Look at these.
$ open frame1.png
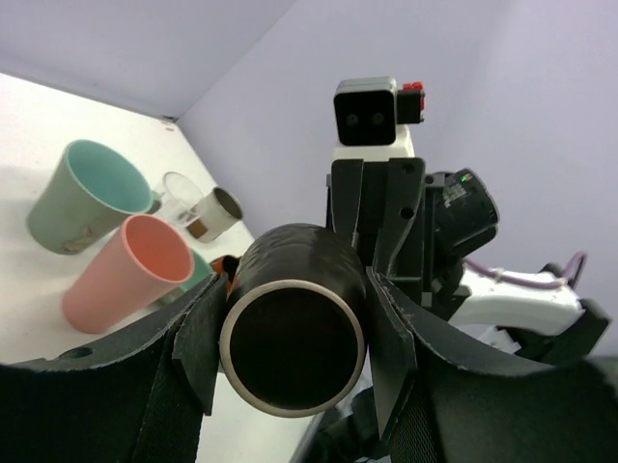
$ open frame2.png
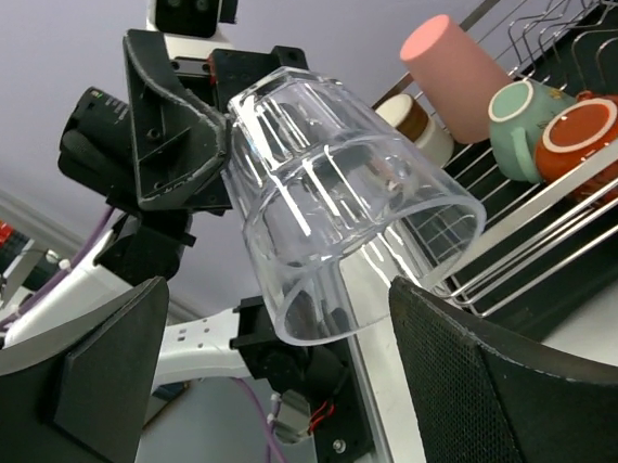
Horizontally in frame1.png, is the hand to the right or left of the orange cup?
Right.
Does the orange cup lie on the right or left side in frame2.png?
Right.
